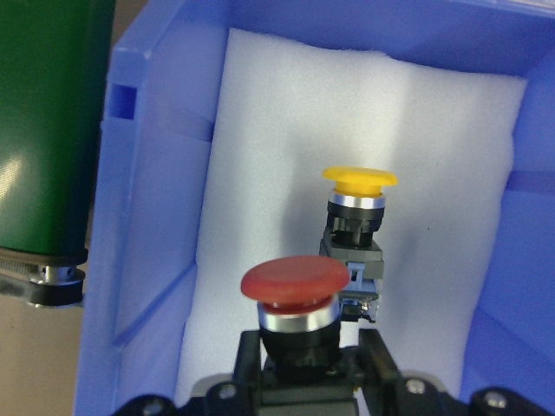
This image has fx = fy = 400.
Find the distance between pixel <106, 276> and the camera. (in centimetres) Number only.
13
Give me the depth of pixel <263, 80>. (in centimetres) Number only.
23
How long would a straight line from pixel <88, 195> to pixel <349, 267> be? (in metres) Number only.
0.14
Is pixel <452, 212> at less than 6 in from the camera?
nope
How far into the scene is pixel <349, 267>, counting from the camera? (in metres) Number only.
0.20
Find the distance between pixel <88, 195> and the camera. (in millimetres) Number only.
210
